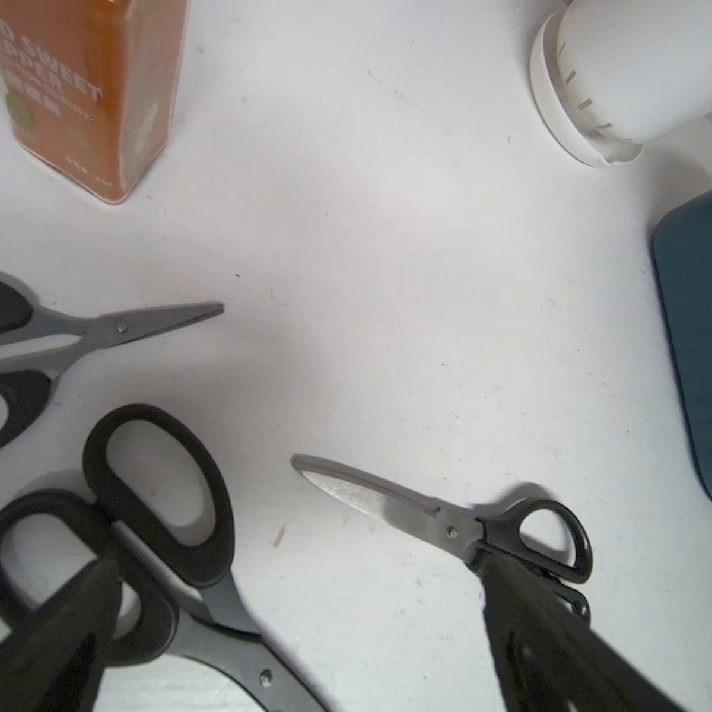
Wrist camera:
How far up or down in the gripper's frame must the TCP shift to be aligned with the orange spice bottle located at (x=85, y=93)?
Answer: The gripper should go 9.7 centimeters up.
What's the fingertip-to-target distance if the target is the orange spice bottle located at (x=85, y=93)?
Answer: I'd put it at 13.1 centimeters.
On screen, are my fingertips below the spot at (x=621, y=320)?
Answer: Yes.
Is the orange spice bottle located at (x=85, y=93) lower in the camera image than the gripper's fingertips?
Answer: No.
